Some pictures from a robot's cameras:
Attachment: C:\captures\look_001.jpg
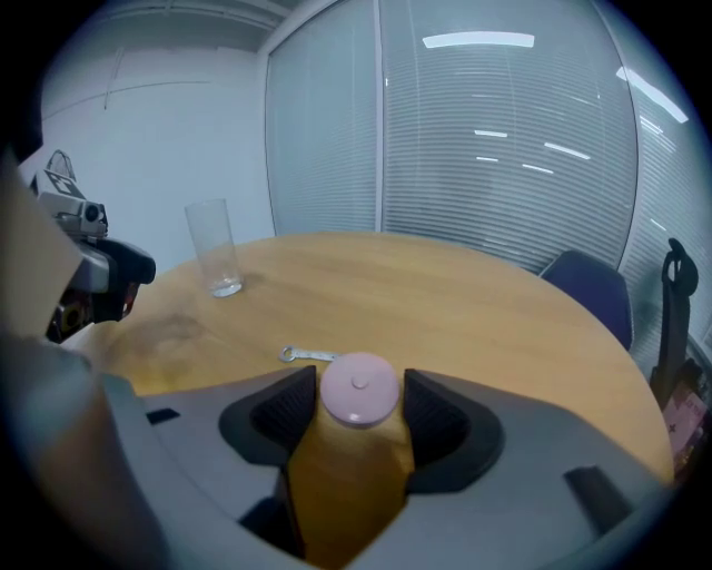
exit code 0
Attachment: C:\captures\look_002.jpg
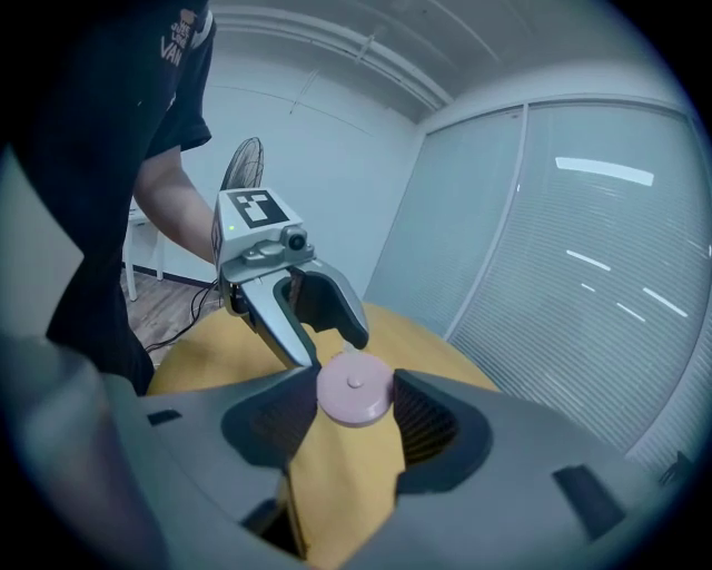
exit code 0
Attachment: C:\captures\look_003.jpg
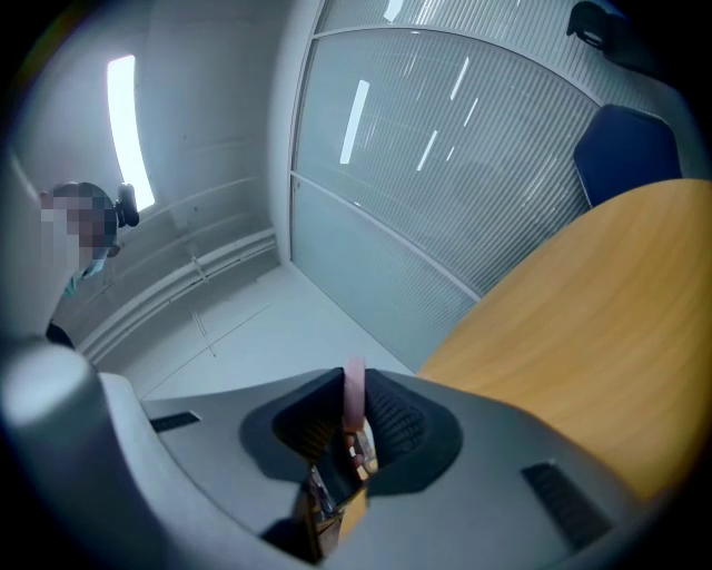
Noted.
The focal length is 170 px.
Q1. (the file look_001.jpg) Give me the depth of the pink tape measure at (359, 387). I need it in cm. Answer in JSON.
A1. {"value_cm": 9.2}

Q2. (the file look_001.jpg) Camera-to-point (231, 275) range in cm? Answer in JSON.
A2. {"value_cm": 20.7}

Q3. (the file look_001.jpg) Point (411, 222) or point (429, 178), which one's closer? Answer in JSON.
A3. {"value": "point (429, 178)"}

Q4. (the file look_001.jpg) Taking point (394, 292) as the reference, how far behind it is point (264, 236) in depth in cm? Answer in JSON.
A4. {"value_cm": 114.8}

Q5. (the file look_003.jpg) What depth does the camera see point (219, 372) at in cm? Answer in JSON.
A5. {"value_cm": 123.9}

